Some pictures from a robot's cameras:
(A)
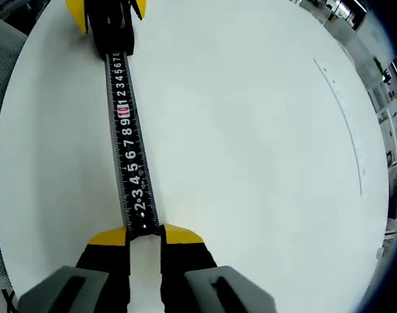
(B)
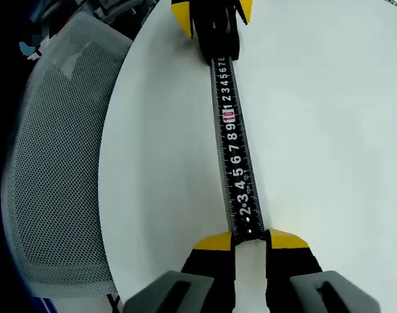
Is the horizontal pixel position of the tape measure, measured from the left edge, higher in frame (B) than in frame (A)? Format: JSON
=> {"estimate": "yes"}
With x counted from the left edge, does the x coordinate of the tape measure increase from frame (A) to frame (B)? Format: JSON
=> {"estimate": "yes"}
